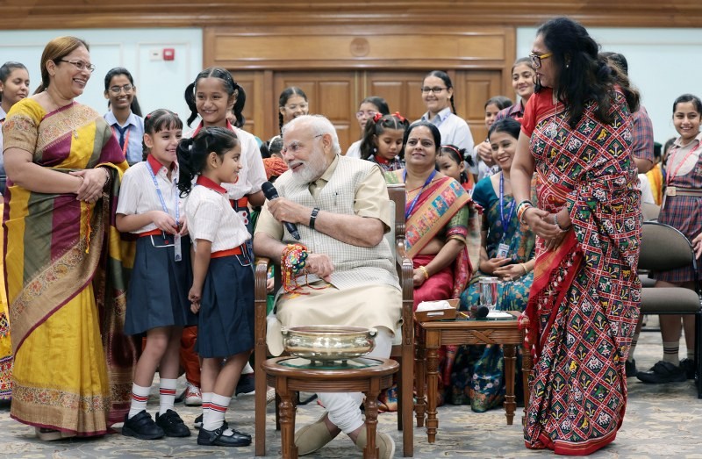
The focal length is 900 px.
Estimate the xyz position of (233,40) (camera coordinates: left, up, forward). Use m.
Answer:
(1.22, 1.97, 9.38)

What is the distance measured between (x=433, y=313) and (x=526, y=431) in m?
0.61

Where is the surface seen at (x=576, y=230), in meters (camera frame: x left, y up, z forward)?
(-0.86, 0.00, 3.43)

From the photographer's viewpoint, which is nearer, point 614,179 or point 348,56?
point 614,179

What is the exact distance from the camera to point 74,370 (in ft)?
12.0

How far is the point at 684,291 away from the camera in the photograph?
4637 mm

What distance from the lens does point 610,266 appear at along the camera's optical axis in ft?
11.3

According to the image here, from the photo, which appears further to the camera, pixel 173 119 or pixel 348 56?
pixel 348 56

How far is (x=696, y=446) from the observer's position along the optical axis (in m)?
3.51

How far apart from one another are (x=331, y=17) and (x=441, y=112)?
3.50 metres

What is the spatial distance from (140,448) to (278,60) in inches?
251

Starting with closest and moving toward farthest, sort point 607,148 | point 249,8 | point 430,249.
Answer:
point 607,148
point 430,249
point 249,8

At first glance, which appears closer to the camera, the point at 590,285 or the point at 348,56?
the point at 590,285

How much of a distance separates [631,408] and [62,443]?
258 centimetres

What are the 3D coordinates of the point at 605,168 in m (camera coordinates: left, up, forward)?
(-0.96, 0.23, 3.38)

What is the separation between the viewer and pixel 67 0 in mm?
9305

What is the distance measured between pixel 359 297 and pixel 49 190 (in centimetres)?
134

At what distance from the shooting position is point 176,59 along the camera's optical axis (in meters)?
9.41

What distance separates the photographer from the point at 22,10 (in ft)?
30.7

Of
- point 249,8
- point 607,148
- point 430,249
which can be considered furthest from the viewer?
point 249,8

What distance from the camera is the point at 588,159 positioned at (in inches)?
134

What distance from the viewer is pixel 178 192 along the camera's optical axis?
3.88 metres

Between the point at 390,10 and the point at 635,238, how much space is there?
630cm
